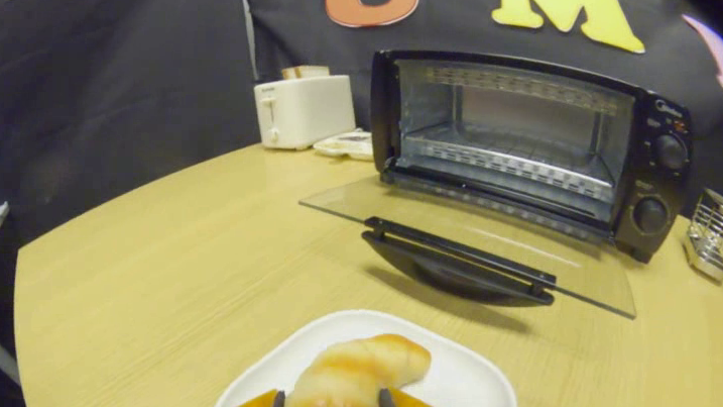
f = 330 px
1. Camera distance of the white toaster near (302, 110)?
58.2 centimetres
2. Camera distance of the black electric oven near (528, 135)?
48.4 centimetres
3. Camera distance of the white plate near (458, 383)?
14.6 centimetres
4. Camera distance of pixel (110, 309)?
20.8 centimetres
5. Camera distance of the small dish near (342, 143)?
58.2 centimetres
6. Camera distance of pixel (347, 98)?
69.0 centimetres
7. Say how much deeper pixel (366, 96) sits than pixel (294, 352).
66.3 centimetres
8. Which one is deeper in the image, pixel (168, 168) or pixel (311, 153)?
pixel (168, 168)
